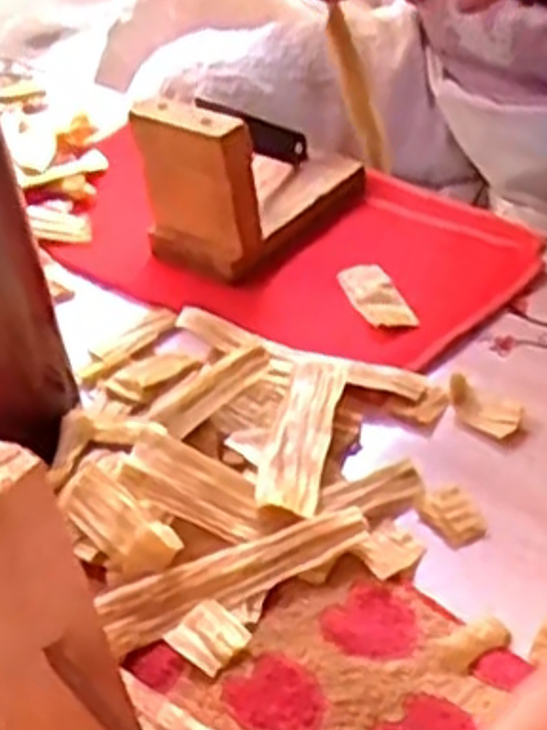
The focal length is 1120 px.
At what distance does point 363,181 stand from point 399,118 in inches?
9.85

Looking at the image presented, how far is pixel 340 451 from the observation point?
469 millimetres

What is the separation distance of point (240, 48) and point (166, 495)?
18.74 inches

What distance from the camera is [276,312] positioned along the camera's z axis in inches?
21.45

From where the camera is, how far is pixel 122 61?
0.93 metres

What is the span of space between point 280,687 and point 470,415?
0.512 ft

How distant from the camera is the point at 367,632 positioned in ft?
1.30

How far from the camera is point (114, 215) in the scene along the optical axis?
2.038 feet

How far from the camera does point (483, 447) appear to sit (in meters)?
0.47

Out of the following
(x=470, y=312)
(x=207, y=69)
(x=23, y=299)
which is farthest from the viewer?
(x=207, y=69)

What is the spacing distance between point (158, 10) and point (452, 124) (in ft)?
0.83

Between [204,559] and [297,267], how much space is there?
0.20 meters

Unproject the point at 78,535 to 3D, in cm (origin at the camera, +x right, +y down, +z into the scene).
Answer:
(-7.5, 6.6, 43.2)

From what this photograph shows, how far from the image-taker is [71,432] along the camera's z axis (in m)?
0.47

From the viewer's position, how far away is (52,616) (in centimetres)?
30.4

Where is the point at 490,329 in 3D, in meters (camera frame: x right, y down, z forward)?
(0.103, -0.016, 0.530)

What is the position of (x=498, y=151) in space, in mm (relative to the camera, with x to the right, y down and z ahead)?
(163, -152, 827)

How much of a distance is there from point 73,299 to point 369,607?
0.25m

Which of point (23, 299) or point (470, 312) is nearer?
point (23, 299)

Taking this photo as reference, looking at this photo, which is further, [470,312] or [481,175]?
[481,175]

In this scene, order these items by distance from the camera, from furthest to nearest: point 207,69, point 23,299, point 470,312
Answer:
point 207,69
point 470,312
point 23,299

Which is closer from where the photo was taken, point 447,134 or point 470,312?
point 470,312

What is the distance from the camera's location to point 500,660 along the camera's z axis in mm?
382
